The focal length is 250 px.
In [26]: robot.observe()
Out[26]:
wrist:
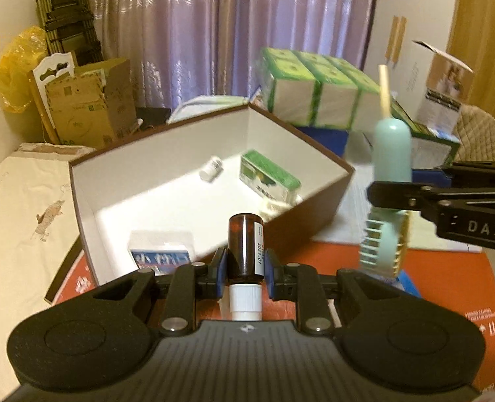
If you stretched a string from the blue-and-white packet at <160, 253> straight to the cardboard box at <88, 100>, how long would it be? approx. 0.999 meters
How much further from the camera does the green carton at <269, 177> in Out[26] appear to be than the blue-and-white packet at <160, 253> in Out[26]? approx. 0.113 meters
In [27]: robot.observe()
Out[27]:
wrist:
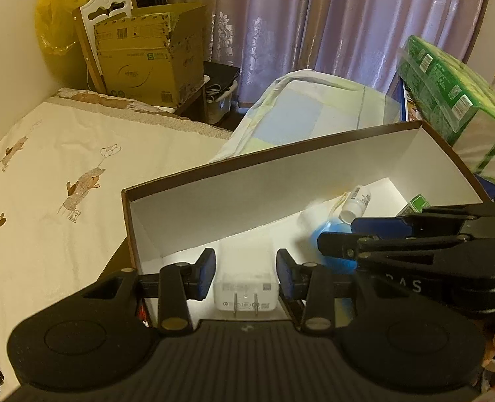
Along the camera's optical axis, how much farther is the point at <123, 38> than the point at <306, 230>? approx. 0.421 meters
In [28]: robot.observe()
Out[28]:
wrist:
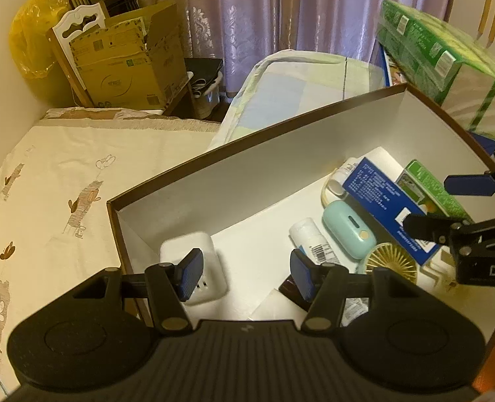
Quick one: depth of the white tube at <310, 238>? approx. 0.228 meters
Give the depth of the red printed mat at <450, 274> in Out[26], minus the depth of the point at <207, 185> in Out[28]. 0.130 meters
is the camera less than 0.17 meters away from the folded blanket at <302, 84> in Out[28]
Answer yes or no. no
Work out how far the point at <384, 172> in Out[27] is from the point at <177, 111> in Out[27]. approx. 0.906 meters
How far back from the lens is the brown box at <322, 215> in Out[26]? approx. 0.337 meters
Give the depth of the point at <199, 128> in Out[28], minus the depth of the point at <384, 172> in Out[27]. 0.453 meters
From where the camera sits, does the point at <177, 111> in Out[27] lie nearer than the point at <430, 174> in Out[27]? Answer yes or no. no
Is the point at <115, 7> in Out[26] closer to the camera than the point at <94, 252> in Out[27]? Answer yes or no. no
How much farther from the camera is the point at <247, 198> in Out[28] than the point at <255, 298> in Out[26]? 0.104 meters
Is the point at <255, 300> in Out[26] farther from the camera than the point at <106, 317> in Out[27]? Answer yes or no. yes
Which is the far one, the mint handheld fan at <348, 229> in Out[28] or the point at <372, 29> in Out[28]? the point at <372, 29> in Out[28]
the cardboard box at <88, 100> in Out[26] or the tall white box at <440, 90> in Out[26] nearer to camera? the tall white box
